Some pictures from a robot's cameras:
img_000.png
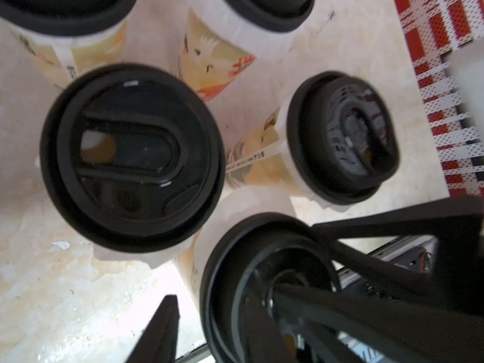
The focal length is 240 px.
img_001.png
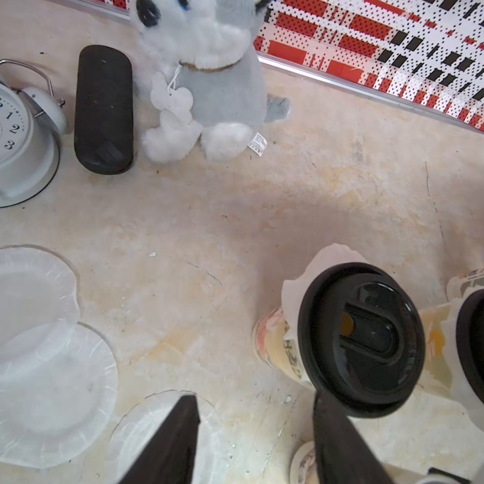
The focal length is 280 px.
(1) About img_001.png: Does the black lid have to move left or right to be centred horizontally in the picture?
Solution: left
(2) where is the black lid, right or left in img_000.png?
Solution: left
